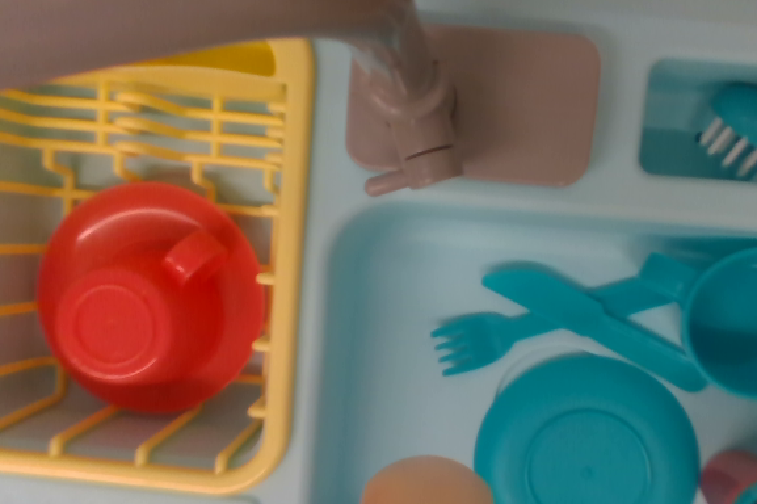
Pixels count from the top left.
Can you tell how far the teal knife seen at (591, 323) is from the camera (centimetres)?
35.0
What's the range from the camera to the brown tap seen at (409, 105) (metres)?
0.228
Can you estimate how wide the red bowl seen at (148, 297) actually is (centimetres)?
9.8
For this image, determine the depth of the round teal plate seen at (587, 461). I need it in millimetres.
348
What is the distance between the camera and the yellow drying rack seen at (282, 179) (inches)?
11.3
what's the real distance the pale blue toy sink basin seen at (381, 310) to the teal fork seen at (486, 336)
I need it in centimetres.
4.8
